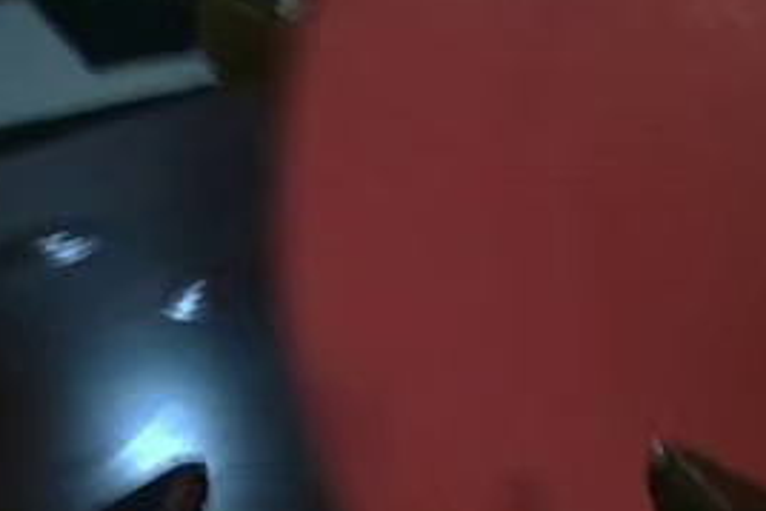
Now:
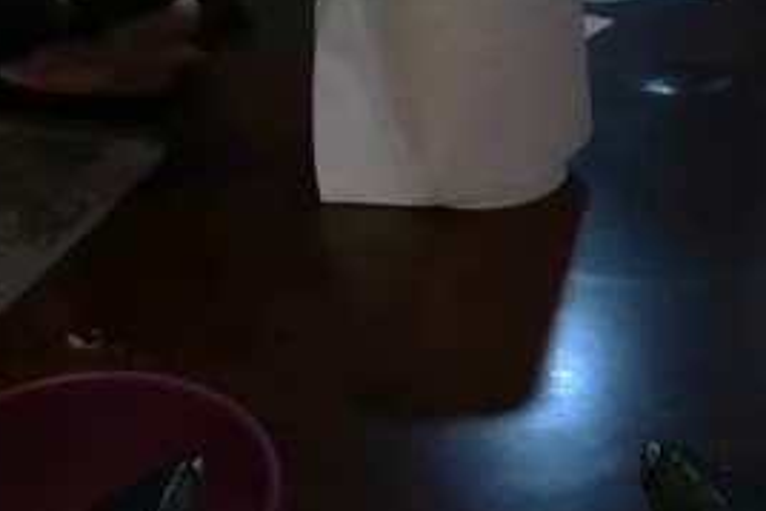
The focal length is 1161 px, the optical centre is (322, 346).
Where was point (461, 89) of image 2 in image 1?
out of view
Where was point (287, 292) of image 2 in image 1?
out of view
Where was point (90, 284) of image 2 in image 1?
out of view
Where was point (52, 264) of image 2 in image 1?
out of view
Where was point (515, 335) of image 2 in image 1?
out of view
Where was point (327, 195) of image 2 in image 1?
out of view
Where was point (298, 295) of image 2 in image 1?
out of view
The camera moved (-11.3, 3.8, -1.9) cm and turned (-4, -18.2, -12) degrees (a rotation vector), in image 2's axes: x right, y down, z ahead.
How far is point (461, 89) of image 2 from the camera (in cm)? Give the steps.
In image 1: out of view, so can't triangulate
Estimated depth ≈ 45.0 cm
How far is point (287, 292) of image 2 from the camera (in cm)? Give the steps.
In image 1: out of view, so can't triangulate
Estimated depth ≈ 43.8 cm
